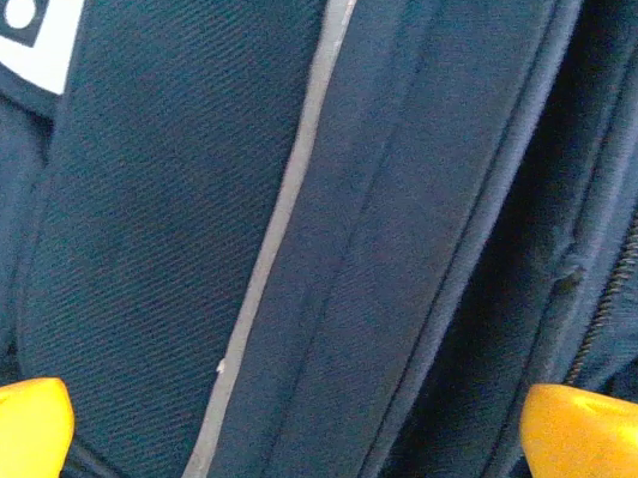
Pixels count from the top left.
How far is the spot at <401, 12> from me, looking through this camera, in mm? 110 mm
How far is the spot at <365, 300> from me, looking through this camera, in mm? 117 mm
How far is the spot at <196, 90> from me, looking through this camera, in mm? 139 mm
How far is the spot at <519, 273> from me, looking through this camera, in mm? 101 mm
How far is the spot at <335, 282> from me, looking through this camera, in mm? 122 mm
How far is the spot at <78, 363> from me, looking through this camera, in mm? 158 mm
